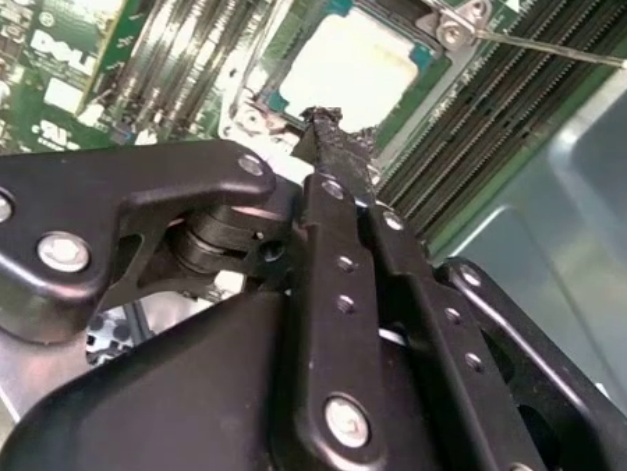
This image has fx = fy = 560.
closer to camera: the spot at pixel <563, 43> or the spot at pixel <439, 390>? Answer: the spot at pixel <439, 390>
Check whether the distance from the camera to the spot at pixel <45, 167> exceeds 11 centimeters. Yes or no? Answer: no
Tell me if the spot at pixel <395, 406> is farther away than the spot at pixel <535, 17>. Yes or no? Answer: no
Does the spot at pixel <541, 153> lie beyond 60 centimeters of the camera? Yes or no? Answer: no
How far away does the spot at pixel <382, 243> sit from the point where this was shot (centimeters)? Answer: 11.7 centimeters
